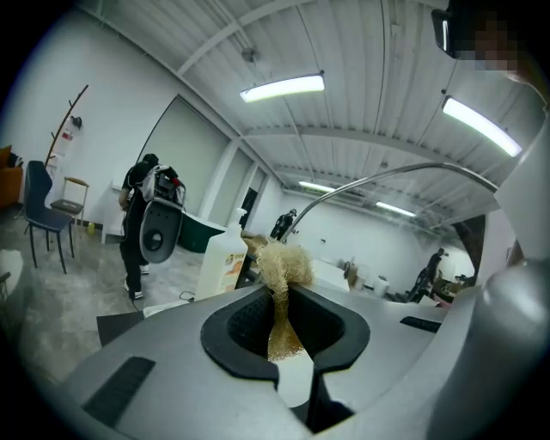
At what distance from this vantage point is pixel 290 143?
9.192ft

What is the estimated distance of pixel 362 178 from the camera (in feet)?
10.10

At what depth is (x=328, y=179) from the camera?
3630mm

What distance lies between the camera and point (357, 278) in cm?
356.6

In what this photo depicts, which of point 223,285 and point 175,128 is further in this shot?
point 175,128

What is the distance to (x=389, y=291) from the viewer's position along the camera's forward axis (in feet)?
11.12

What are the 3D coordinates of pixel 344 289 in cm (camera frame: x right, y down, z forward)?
(85.7, 93.9, 152.0)

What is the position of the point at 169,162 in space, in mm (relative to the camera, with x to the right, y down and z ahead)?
(-2049, -1051, 1878)

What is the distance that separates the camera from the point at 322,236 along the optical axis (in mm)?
4676

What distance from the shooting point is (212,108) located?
6.756 ft

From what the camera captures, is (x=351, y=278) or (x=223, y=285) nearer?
(x=223, y=285)

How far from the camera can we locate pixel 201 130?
217.2cm

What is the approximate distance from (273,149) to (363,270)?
4.83 metres

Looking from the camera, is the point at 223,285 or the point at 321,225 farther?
the point at 321,225

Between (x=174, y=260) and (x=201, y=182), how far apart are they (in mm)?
1815

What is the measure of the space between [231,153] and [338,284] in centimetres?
355.4

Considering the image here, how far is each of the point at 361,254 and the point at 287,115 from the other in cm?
460.4

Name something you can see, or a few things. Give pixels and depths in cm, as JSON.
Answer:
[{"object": "scrubber", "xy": [282, 269], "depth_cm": 9.6}]
